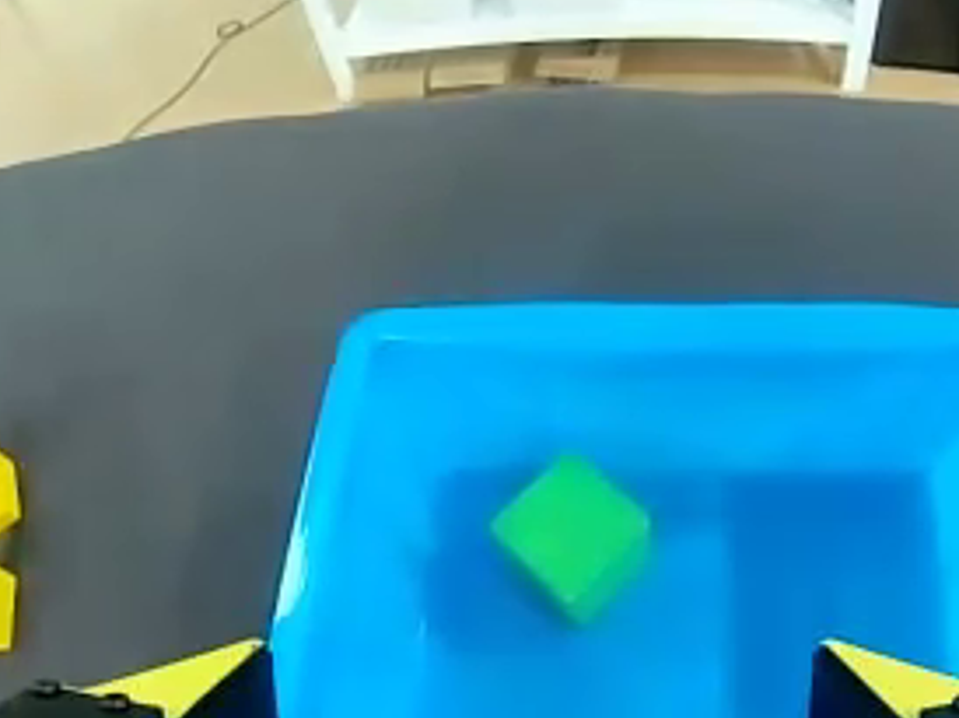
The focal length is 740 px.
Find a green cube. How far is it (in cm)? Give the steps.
Position in the image: (572, 527)
Edges: (533, 578), (620, 491)
Span in the image = sqrt((620 - 533)^2 + (578 - 491)^2) = 123 px
Actual span ≈ 3.0 cm
Distance = focal length * actual span / span in the image = 740 * 3.0 / 123 = 18.0 cm
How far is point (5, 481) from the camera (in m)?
0.233
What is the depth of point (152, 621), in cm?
21.1
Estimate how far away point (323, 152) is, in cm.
31.5
